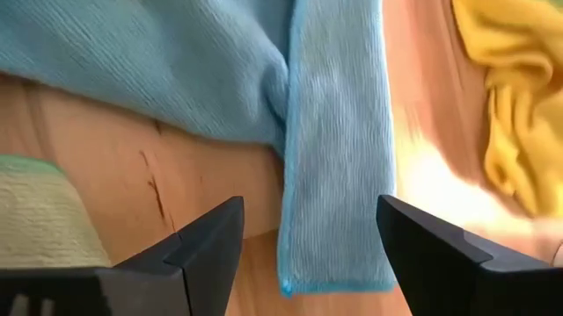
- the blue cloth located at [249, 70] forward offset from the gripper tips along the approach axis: 27mm
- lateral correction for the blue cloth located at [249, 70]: left
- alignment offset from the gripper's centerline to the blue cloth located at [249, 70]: 25mm to the left, then 49mm up
